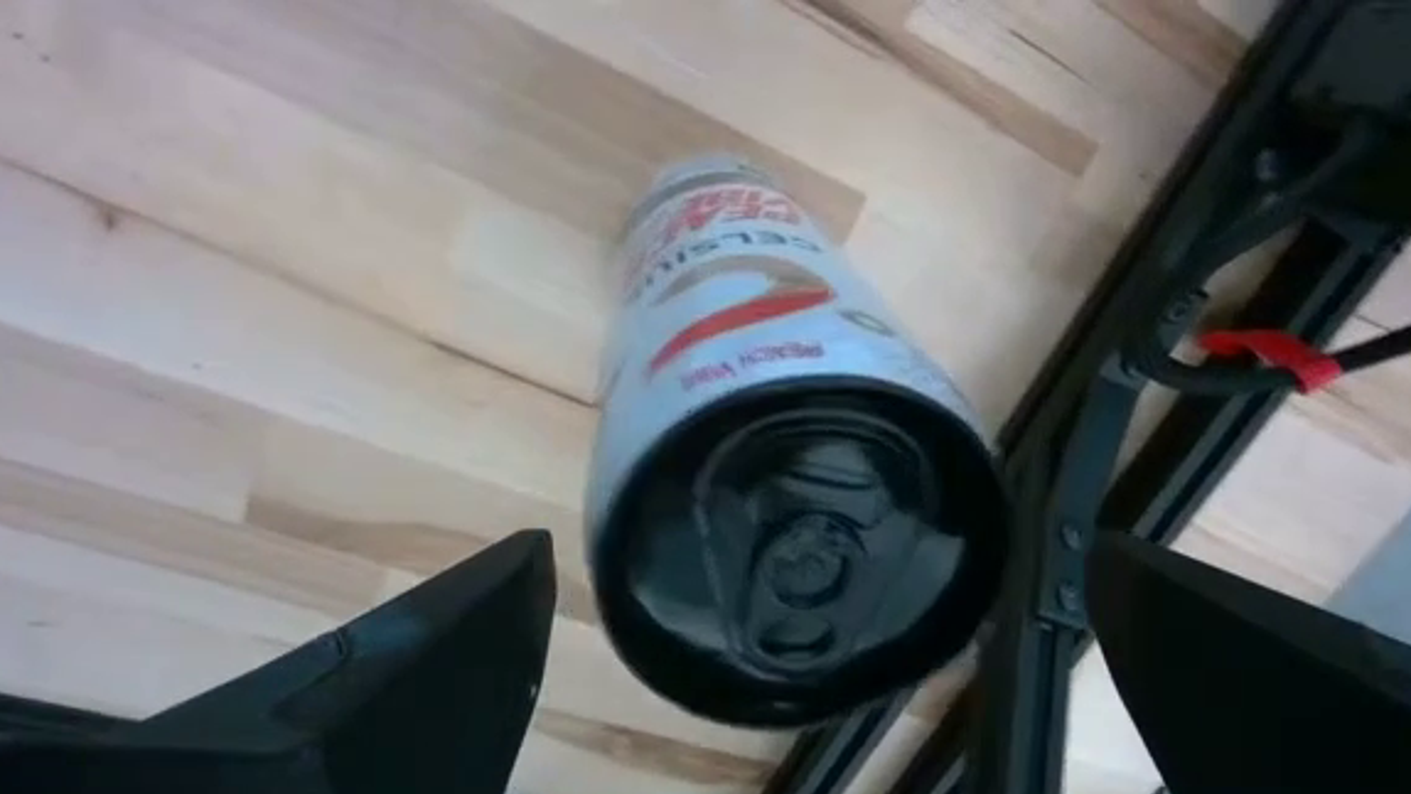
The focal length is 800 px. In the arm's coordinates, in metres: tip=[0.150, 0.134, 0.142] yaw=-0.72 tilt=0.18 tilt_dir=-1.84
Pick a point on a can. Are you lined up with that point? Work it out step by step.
Can: at (800, 514)
Spot straight below the gripper: (842, 570)
Offset right in the picture ≈ -0.007 m
Offset up in the picture ≈ 0.014 m
Picture right, in the arm's axes = (cos(yaw), sin(yaw)) = (cos(-0.72), sin(-0.72)) = (0.752, -0.659)
Picture up, in the arm's axes = (-sin(yaw), cos(yaw)) = (0.659, 0.752)
Move = offset right · picture right + offset up · picture up = -0.007 · (0.752, -0.659) + 0.014 · (0.659, 0.752) = (0.004, 0.015) m
Target = tip + move = (0.150, 0.134) + (0.004, 0.015) = (0.154, 0.149) m
Distance to move = √(0.004² + 0.015²) = 0.016 m
Lined up (within 0.02 m)? 0.016 < 0.02, so yes
